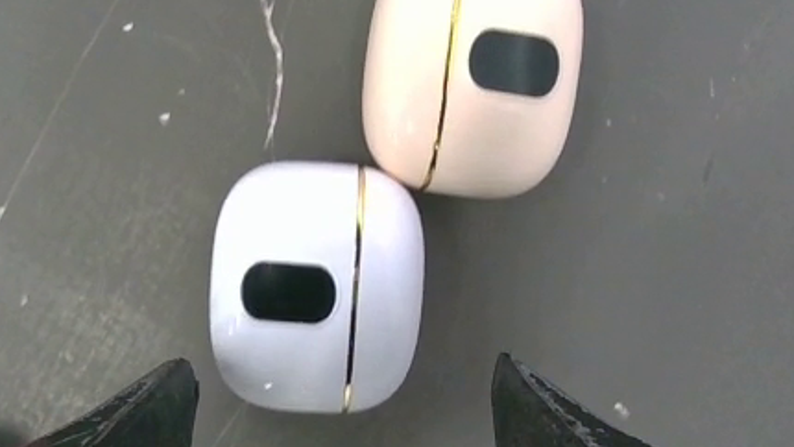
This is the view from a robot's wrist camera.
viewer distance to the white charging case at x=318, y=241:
6 inches
